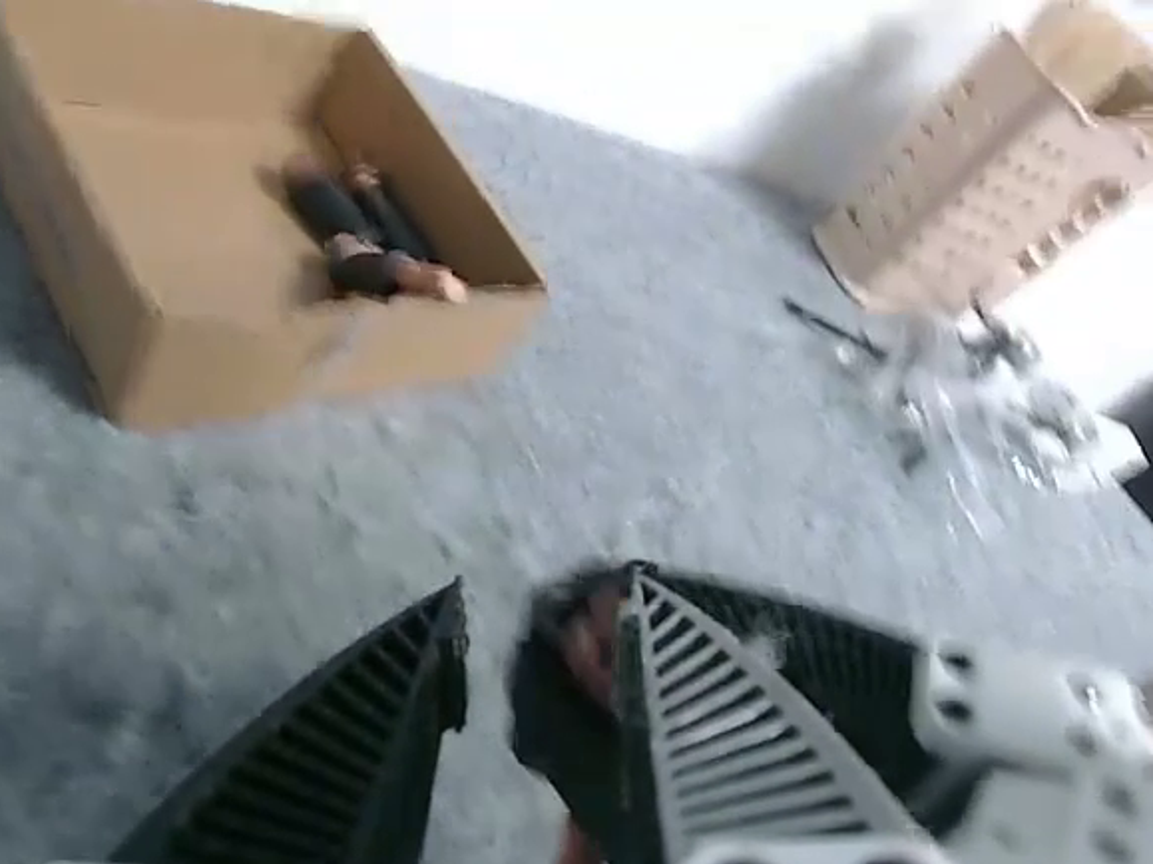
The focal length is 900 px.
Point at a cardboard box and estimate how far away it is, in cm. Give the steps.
Position in the image: (132, 118)
Opposite edges: (21, 226), (450, 148)
Span in the image = sqrt((450 - 21)**2 + (226 - 148)**2) = 436 px
Physical span ~ 16.3 cm
Depth = focal length * physical span / span in the image = 900 * 16.3 / 436 = 33.6 cm
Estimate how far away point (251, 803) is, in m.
0.089
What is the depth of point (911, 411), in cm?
50.7
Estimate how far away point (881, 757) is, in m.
0.149
